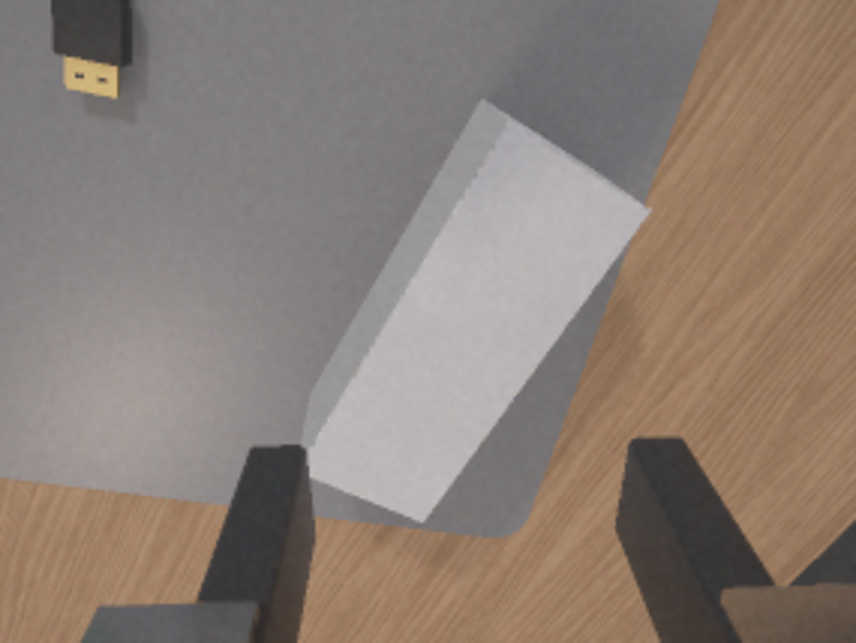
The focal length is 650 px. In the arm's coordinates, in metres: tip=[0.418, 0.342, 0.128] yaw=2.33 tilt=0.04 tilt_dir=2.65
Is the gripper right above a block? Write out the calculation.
Block: at (464, 313)
Going straight down, the gripper lands at: (440, 340)
Gap right in the picture ≈ 0.006 m
Gap up in the picture ≈ 0.008 m
Picture right, in the arm's axes = (cos(yaw), sin(yaw)) = (cos(2.33), sin(2.33)) = (-0.688, 0.725)
Picture up, in the arm's axes = (-sin(yaw), cos(yaw)) = (-0.725, -0.688)
Move = gap right * picture right + gap up * picture up = 0.006 * (-0.688, 0.725) + 0.008 * (-0.725, -0.688) = (-0.010, -0.001) m
Target = tip + move = (0.418, 0.342) + (-0.010, -0.001) = (0.408, 0.341) m
Distance to move = sqrt((-0.010)^2 + (-0.001)^2) = 0.010 m
Lined up (within 0.02 m)? 0.010 < 0.02, so yes
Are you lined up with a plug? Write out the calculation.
Plug: at (91, 34)
Going straight down, the gripper lands at: (440, 340)
Gap right in the picture ≈ -0.094 m
Gap up in the picture ≈ 0.078 m
Picture right, in the arm's axes = (cos(yaw), sin(yaw)) = (cos(2.33), sin(2.33)) = (-0.688, 0.725)
Picture up, in the arm's axes = (-sin(yaw), cos(yaw)) = (-0.725, -0.688)
Move = gap right * picture right + gap up * picture up = -0.094 * (-0.688, 0.725) + 0.078 * (-0.725, -0.688) = (0.008, -0.122) m
Target = tip + move = (0.418, 0.342) + (0.008, -0.122) = (0.426, 0.220) m
Distance to move = sqrt(0.008^2 + (-0.122)^2) = 0.122 m
Lined up (within 0.02 m)? 0.122 >= 0.02, so no
